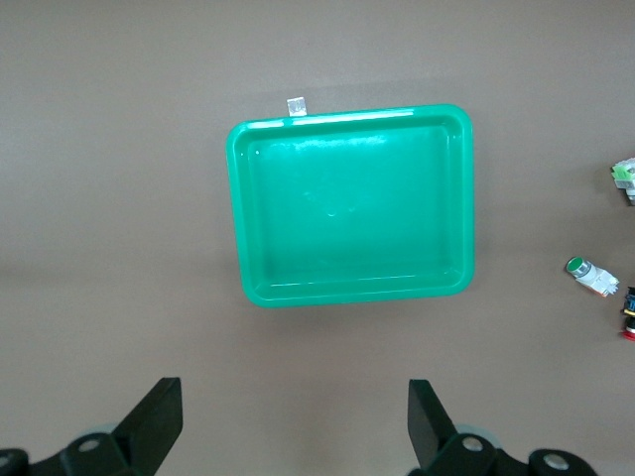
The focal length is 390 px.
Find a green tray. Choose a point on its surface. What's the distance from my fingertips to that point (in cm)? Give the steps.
Where the fingertips would meet: pixel (296, 387), depth: about 16.4 cm
Green tray: pixel (352, 203), depth: about 55.7 cm
Ahead = object depth - fingertip depth = 55.7 - 16.4 = 39.3 cm
Right of the fingertips: about 5.7 cm
Down from the fingertips: about -11.8 cm
Distance = sqrt(ahead^2 + right^2 + down^2) = sqrt(39.3^2 + 5.7^2 + (-11.8)^2) = 41.4 cm
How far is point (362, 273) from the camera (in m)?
0.579
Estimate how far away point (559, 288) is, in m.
0.582
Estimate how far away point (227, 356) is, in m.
0.622
